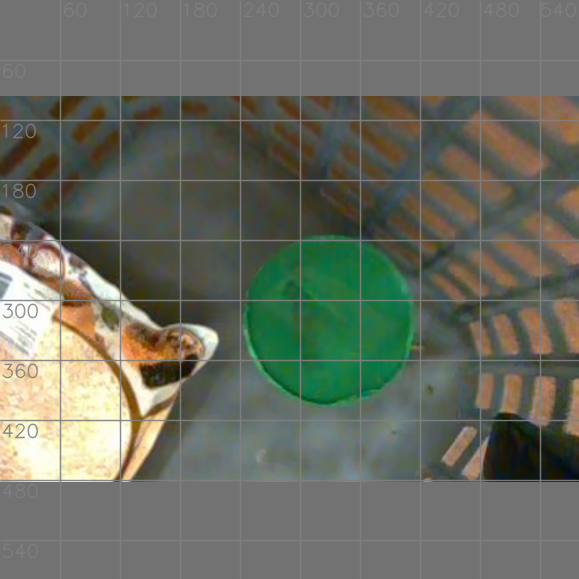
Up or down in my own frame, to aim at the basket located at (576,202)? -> up
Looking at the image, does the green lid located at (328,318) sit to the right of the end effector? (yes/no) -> Yes
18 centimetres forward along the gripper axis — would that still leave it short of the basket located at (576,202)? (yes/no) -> No
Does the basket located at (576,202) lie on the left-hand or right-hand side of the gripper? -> right
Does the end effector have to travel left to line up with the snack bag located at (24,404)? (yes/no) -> Yes
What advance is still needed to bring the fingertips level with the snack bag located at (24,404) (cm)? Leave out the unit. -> 14.2
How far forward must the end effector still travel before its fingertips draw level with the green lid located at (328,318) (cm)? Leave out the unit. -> 10.6
